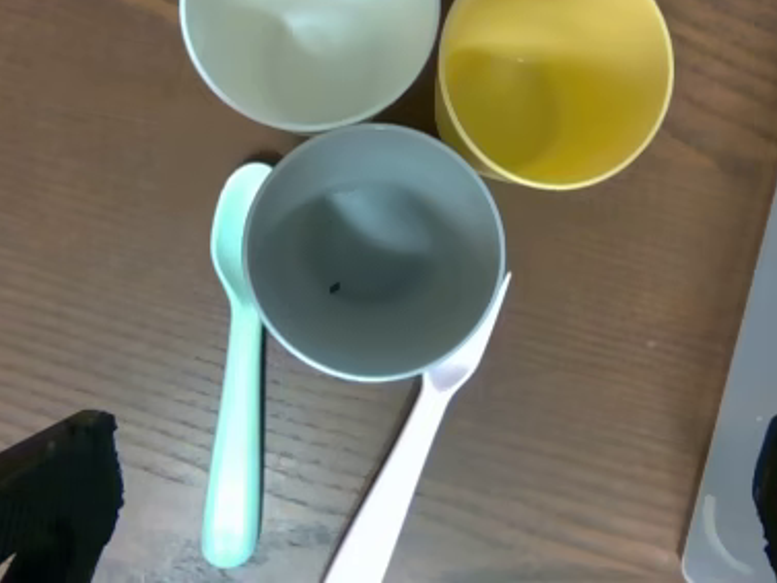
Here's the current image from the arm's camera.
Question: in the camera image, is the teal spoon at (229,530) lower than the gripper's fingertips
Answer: yes

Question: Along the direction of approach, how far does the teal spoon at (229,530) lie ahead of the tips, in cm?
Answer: 11.1 centimetres

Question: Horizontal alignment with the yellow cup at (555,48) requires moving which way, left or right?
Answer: right

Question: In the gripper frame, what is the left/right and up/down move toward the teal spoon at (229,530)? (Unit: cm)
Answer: left: 7.9 centimetres; down: 15.8 centimetres

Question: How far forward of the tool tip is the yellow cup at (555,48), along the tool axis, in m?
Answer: 0.205 metres

